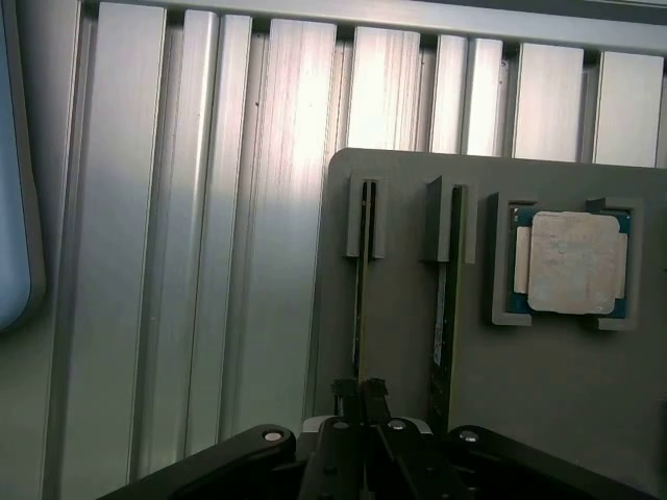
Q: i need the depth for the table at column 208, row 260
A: From the lens, the table at column 208, row 260 is about 0.191 metres away.
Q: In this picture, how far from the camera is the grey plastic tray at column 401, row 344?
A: The distance between the lens and the grey plastic tray at column 401, row 344 is 0.186 metres.
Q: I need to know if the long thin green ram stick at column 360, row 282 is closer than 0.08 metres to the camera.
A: Nope
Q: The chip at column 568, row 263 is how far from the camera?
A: The camera is separated from the chip at column 568, row 263 by 0.175 metres.
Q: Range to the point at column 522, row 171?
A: The z-distance from the camera to the point at column 522, row 171 is 0.188 metres.
